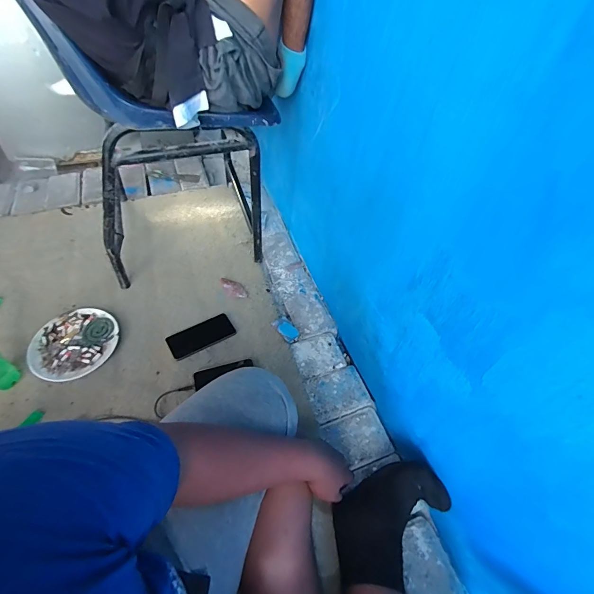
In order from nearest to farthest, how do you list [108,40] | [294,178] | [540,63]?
[540,63] → [108,40] → [294,178]

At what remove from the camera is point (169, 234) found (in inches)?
45.78

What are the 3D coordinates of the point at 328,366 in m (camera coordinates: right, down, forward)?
(0.080, 0.174, 0.870)

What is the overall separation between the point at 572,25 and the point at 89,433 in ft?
1.720

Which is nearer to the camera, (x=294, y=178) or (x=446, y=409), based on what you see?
(x=446, y=409)

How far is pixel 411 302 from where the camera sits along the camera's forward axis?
591 millimetres

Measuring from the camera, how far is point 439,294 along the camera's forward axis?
52.0 centimetres

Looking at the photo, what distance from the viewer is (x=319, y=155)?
872mm

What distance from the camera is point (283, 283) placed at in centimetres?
105.1

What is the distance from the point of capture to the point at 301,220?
3.563 ft

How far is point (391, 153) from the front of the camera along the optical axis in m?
0.567

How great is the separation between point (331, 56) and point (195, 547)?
87.6 cm

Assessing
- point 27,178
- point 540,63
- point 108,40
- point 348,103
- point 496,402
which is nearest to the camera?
point 540,63

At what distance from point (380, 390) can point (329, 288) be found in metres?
0.311

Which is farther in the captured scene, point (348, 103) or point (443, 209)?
point (348, 103)

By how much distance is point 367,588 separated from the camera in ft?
1.757

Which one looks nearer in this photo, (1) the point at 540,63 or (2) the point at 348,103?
(1) the point at 540,63

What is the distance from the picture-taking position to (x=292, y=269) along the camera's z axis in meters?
1.095

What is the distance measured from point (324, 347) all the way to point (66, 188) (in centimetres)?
116.3

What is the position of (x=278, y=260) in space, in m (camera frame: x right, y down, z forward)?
(-0.059, -0.115, 1.111)

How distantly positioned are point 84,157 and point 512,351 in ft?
5.221

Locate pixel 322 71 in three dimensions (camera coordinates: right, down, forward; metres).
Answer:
(0.054, -0.484, 0.750)

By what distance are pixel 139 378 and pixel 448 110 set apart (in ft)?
2.629
